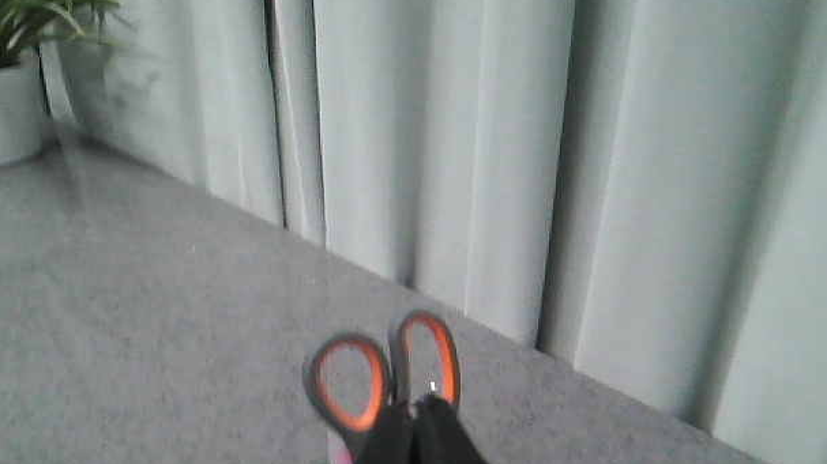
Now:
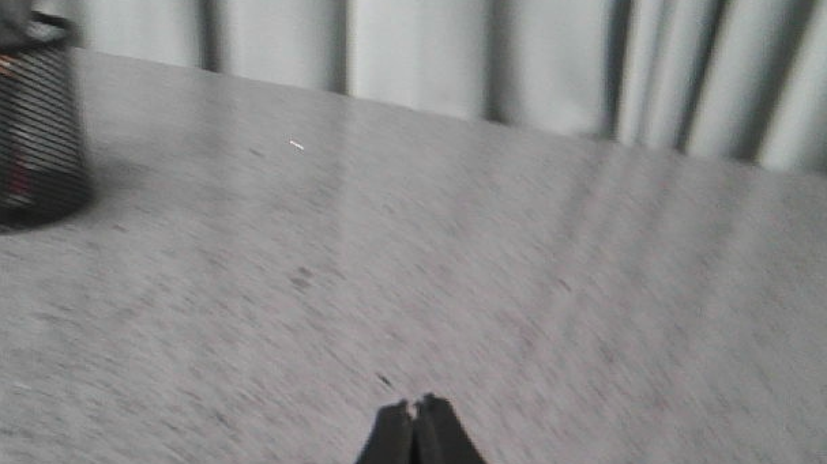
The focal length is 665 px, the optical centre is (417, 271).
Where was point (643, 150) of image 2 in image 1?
out of view
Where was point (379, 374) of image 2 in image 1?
out of view
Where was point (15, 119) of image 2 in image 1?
out of view
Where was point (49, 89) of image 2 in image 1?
out of view
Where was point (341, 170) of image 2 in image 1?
out of view
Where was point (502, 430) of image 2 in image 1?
out of view
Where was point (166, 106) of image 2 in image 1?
[509, 443]
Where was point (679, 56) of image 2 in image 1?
out of view
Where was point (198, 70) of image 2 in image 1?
[538, 353]
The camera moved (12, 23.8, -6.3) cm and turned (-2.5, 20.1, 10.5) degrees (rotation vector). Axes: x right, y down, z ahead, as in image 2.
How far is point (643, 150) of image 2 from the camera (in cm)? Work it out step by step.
In image 1: out of view, so can't triangulate
Depth by eye ≈ 53.8 cm
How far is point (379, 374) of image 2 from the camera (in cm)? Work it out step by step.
In image 1: out of view, so can't triangulate
Depth by eye ≈ 26.8 cm
